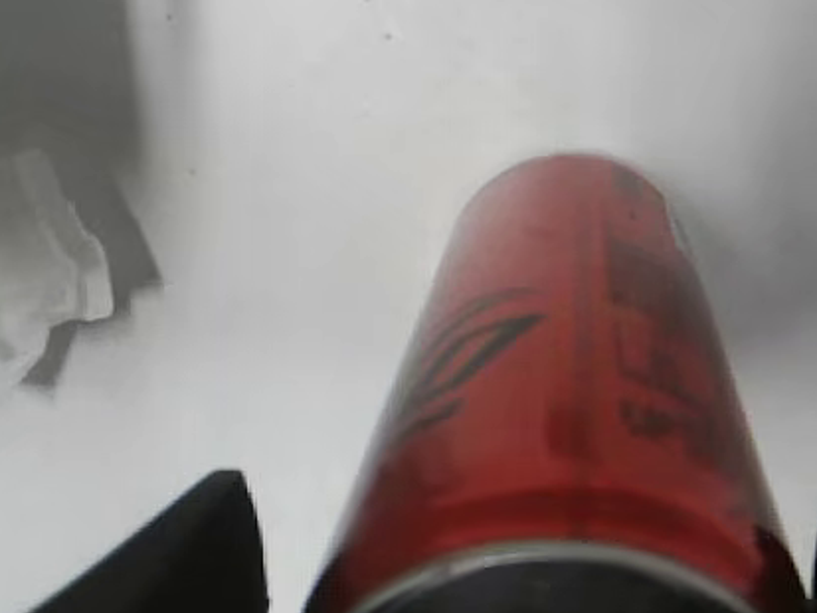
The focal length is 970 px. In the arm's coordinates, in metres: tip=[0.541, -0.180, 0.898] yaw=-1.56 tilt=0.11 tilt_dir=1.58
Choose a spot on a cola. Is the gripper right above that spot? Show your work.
Cola: pixel (558, 398)
Spot straight below the gripper: (542, 545)
Gap right in the picture ≈ 0.002 m
Gap up in the picture ≈ 0.024 m
Picture right, in the arm's axes = (cos(yaw), sin(yaw)) = (cos(-1.56), sin(-1.56)) = (0.011, -1.000)
Picture up, in the arm's axes = (-sin(yaw), cos(yaw)) = (1.000, 0.011)
Move = gap right · picture right + gap up · picture up = 0.002 · (0.011, -1.000) + 0.024 · (1.000, 0.011) = (0.024, -0.002) m
New position = tip + move = (0.541, -0.180) + (0.024, -0.002) = (0.565, -0.182) m
Length of the move = √(0.024² + (-0.002)²) = 0.024 m
Lined up (within 0.02 m)? 0.024 ≥ 0.02, so no
